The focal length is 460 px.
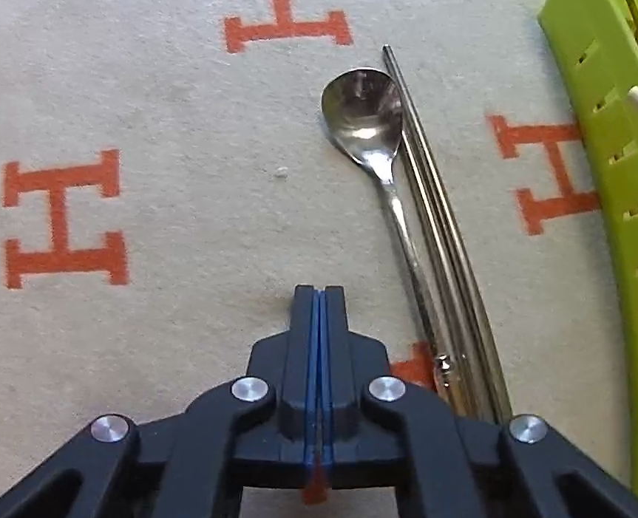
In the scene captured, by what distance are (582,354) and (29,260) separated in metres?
0.19

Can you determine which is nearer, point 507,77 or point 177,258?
point 177,258

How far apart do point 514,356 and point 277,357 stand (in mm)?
81

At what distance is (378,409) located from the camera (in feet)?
0.27

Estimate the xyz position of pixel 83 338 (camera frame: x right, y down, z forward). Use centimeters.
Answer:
(-7.1, 2.7, 12.6)

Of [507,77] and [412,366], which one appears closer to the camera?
[412,366]

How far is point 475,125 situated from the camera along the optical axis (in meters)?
0.15

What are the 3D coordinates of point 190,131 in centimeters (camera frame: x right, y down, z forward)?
(-4.2, -4.0, 13.9)

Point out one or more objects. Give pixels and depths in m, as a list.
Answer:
- cream blanket (66, 125): 0.136 m
- metal spoon (370, 132): 0.139 m

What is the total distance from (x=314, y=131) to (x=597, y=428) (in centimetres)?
14.5

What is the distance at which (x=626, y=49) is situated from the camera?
110 millimetres

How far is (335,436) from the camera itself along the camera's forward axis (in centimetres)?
8.0

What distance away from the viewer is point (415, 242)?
0.14 meters

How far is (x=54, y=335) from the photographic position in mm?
125

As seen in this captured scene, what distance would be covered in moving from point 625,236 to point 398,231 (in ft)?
0.28

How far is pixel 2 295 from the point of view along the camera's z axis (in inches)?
4.91

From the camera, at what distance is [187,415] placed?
7.8 cm
